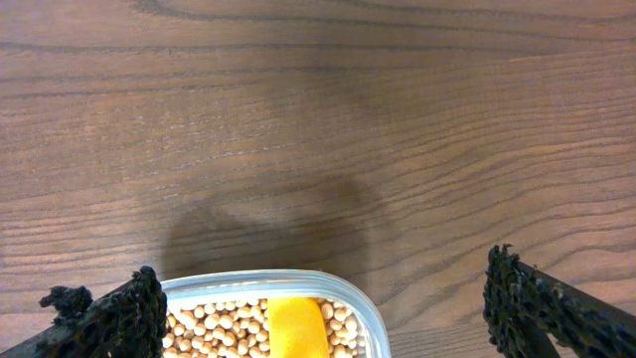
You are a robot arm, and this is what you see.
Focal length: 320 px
### What movement along the gripper's own three axes takes its tips to the yellow scoop? (in millimeters)
The move is 10 mm to the left, 70 mm down and 51 mm forward.

### whats the distance gripper tips -> the container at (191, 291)
(in millimeters)
That's about 92 mm.

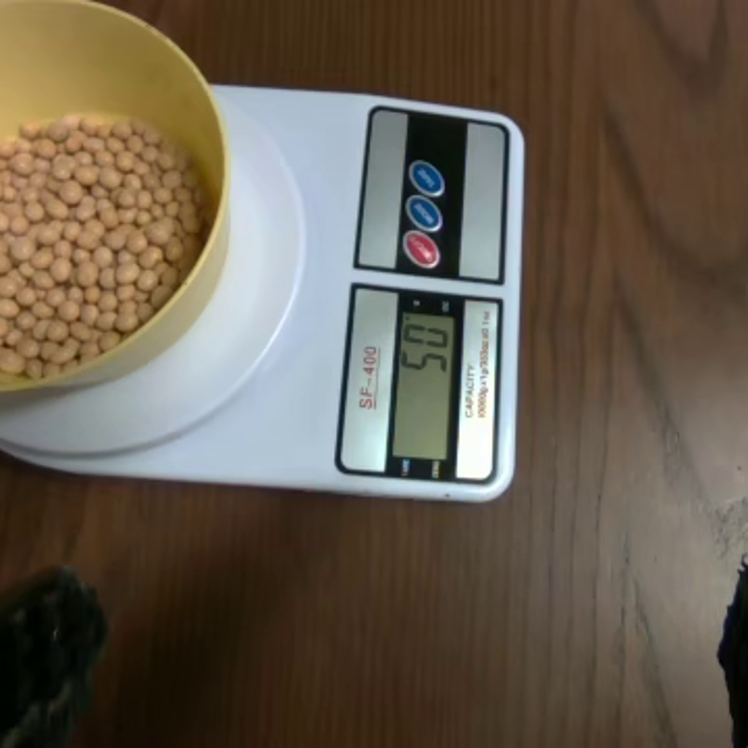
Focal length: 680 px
### What movement along the gripper's own three axes takes its tips to the yellow bowl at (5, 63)? (in millimeters)
The move is 129 mm to the left, 67 mm up and 161 mm forward.

### whats the distance gripper tips -> the white scale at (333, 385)
(in millimeters)
That's about 146 mm.

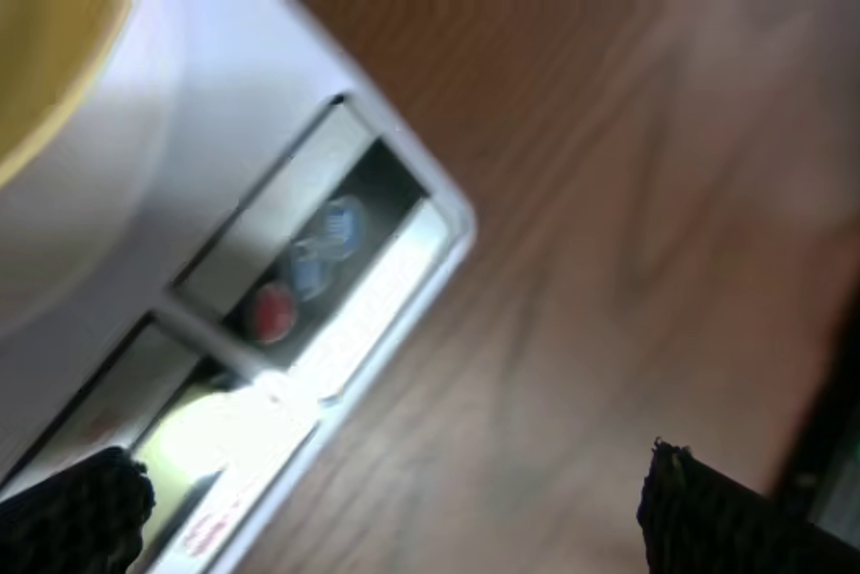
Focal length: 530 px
### What movement along the gripper's own three axes takes its tips to the white scale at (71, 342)? (in millimeters)
The move is 70 mm to the left, 12 mm up and 27 mm forward.

